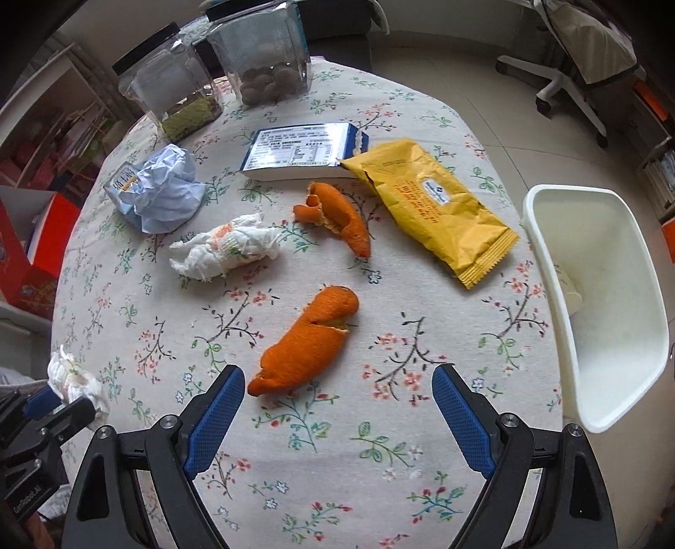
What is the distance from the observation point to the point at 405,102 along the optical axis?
0.219 meters

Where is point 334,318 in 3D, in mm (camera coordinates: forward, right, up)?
(148, -3, -12)

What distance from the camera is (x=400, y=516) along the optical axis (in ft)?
0.397

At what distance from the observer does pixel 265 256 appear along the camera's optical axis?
178 mm

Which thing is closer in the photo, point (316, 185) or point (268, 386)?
point (268, 386)

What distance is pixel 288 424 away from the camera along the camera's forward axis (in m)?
0.147

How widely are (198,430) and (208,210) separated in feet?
0.653

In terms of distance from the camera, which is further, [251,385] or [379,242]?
[379,242]

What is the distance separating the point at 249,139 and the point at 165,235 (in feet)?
0.432

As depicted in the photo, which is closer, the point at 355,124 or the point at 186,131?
the point at 355,124

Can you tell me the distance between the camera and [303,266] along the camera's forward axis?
0.578 feet

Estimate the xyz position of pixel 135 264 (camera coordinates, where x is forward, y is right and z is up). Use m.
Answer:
(0.204, -0.207, 0.033)

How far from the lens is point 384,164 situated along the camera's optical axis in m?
0.169

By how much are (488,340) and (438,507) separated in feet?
0.383

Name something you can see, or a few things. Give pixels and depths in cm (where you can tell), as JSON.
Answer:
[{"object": "peel", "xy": [305, 342], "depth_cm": 14.2}, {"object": "wrapper", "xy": [430, 207], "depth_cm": 16.8}, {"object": "bin", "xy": [608, 304]}]

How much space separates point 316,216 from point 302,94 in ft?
0.647

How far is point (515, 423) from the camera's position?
2.58 inches

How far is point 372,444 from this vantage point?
0.455 ft
